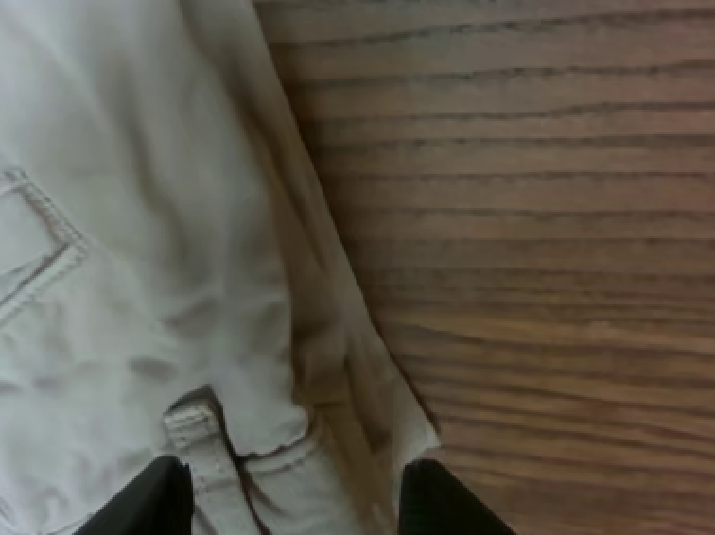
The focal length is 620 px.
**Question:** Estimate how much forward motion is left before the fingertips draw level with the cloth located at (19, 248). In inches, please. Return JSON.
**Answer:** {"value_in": 3.3}

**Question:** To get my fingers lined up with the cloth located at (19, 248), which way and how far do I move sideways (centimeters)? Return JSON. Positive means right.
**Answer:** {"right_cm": -7.6}

